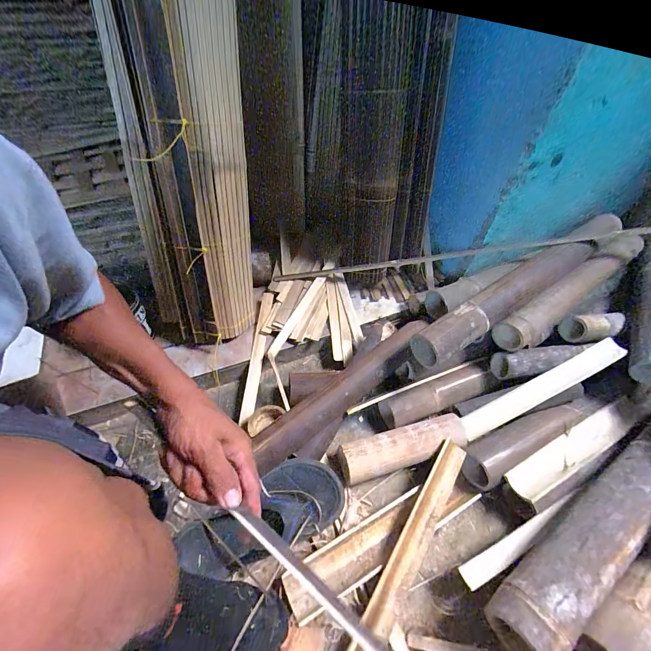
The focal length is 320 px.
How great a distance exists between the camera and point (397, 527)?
1.750ft

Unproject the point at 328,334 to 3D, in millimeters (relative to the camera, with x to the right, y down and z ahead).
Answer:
(6, 20, 753)

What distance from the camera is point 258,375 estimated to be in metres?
0.703

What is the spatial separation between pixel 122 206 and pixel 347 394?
55.1 centimetres

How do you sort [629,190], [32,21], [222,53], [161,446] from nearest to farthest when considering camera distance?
[161,446], [222,53], [32,21], [629,190]

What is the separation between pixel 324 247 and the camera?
813 millimetres

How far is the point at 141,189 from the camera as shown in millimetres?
554

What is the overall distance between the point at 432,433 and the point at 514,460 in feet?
0.489

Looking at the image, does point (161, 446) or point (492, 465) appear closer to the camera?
point (161, 446)

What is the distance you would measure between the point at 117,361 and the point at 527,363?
706 millimetres

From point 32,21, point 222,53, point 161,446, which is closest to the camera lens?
point 161,446

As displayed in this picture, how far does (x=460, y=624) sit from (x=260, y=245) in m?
0.830

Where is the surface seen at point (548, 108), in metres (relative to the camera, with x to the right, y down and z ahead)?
(0.367, -0.357, 0.522)

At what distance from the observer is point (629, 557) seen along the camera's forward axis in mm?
438

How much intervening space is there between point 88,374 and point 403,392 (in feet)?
2.067

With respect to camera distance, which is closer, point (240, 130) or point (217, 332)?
point (240, 130)

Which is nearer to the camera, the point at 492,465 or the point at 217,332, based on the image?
the point at 492,465

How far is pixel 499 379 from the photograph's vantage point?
2.161ft

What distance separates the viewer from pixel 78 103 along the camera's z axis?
0.554 meters

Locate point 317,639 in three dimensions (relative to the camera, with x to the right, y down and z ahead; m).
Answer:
(-0.011, 0.423, 0.428)

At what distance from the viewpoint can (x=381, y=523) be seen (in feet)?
1.762

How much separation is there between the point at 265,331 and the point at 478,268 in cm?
54.3

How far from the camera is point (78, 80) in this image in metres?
0.519
